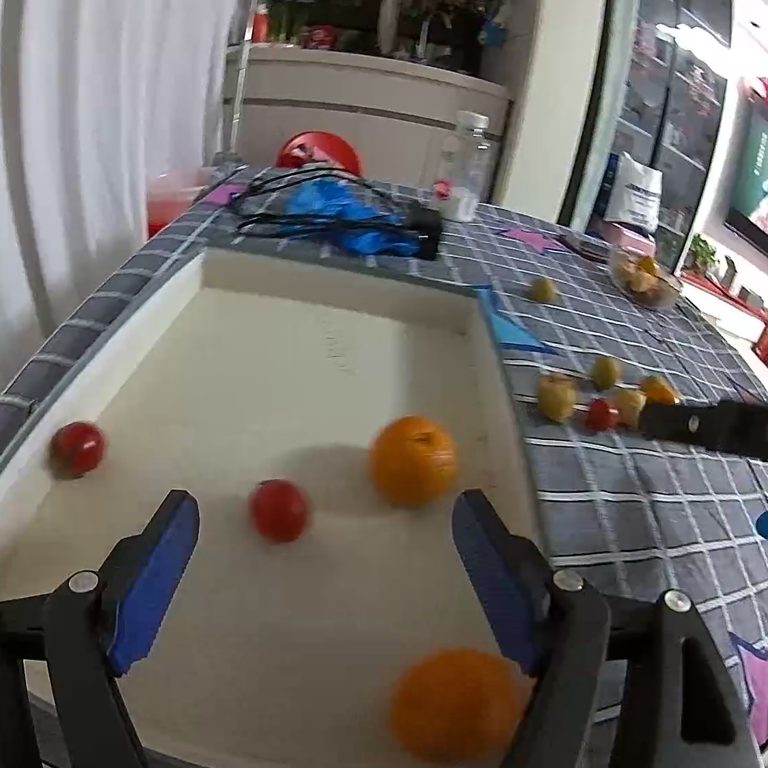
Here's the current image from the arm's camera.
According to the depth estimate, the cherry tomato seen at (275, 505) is fifteen centimetres from the camera.
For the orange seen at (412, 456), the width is four centimetres.
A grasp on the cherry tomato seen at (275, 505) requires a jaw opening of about two centimetres.
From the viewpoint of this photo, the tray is twenty-four centimetres away.
